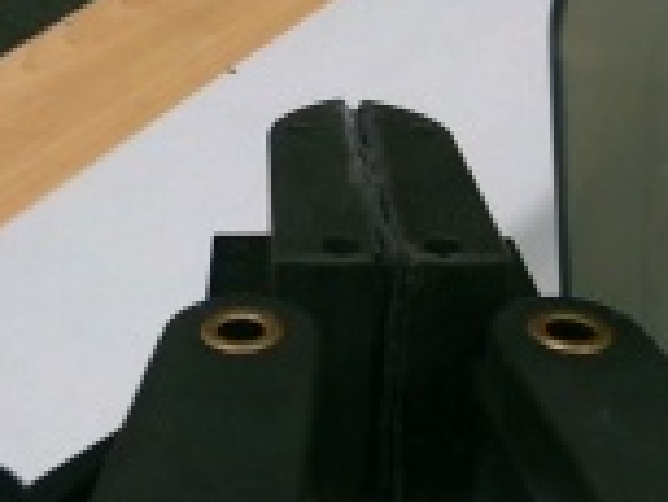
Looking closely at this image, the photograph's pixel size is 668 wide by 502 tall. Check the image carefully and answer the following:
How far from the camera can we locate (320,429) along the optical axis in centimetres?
7.7

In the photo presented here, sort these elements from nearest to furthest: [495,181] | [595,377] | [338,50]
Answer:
[595,377] < [495,181] < [338,50]

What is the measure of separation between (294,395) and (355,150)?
1.75 inches

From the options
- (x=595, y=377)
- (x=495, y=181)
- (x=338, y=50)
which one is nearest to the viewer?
(x=595, y=377)

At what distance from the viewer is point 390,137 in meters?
0.11

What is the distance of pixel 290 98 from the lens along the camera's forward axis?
0.29 metres

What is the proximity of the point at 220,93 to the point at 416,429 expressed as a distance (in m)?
0.22

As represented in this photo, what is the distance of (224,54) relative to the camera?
0.34 m

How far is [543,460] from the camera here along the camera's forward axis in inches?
2.72

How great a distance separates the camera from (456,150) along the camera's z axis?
0.11 m

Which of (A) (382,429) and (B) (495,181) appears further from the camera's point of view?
(B) (495,181)

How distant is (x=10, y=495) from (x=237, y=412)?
0.055 ft

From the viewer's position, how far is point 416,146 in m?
0.11

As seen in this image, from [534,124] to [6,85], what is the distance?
19.5 cm

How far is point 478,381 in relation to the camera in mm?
83

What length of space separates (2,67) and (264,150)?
0.440ft

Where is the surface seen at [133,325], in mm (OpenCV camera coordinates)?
(-53, 19, 246)

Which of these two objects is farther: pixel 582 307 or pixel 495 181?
pixel 495 181

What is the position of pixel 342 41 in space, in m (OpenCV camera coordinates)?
(0.002, -0.068, 0.307)

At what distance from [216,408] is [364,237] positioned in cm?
2.6

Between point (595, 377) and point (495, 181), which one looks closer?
point (595, 377)

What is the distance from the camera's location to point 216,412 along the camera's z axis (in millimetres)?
69

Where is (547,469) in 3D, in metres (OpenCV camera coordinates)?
(0.015, 0.015, 0.069)
